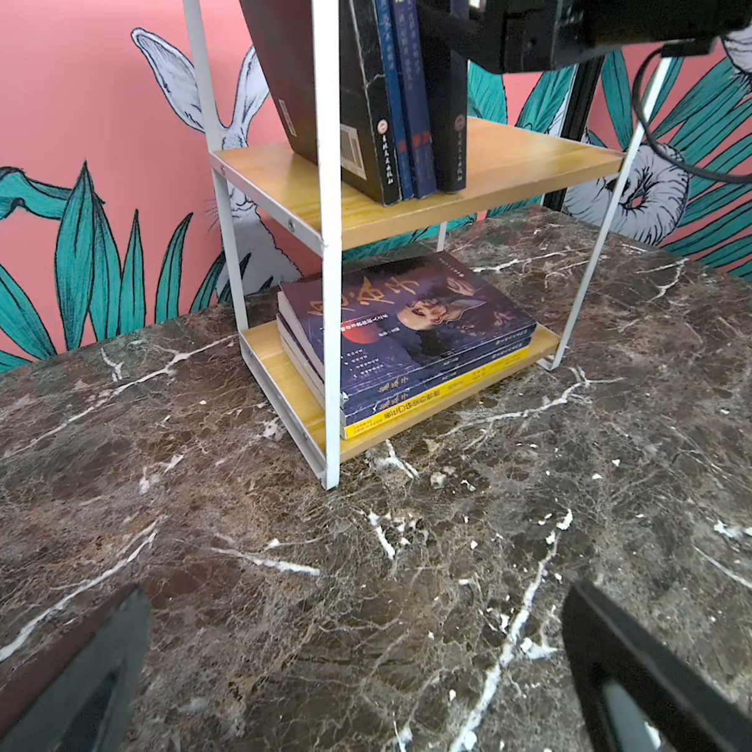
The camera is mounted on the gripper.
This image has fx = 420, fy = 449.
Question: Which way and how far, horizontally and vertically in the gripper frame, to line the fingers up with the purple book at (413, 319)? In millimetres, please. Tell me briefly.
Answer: Move the gripper 63mm right and 58mm down.

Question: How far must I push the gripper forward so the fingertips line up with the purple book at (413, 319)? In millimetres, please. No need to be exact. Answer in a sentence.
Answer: Ignoring sideways offset, the purple book at (413, 319) is ahead of the fingertips along the tool axis by 315mm.

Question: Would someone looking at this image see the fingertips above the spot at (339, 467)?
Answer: No.

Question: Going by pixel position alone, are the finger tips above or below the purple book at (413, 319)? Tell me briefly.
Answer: In the photo, the finger tips are below the purple book at (413, 319).

